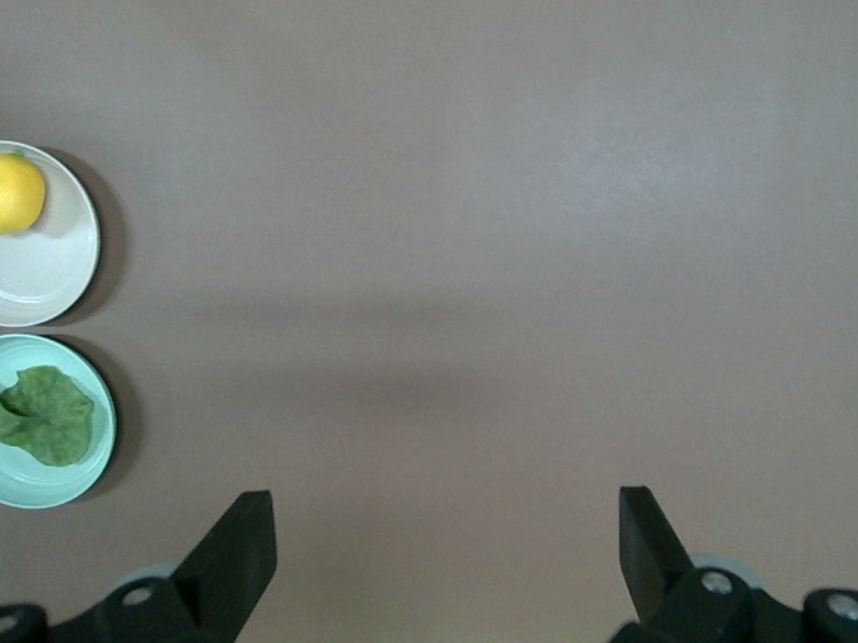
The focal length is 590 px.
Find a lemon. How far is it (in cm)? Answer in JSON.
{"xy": [17, 192], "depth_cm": 58.9}
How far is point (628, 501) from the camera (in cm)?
13.9
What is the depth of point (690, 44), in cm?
58.1
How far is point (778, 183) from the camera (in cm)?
58.9
